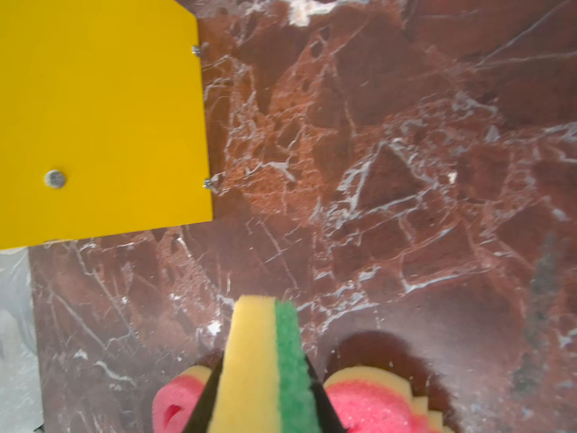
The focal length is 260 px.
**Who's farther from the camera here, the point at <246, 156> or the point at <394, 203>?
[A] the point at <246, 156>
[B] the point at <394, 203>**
A

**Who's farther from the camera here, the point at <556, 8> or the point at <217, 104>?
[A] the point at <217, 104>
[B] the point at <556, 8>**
A

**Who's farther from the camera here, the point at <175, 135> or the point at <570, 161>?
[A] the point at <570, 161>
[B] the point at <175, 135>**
B

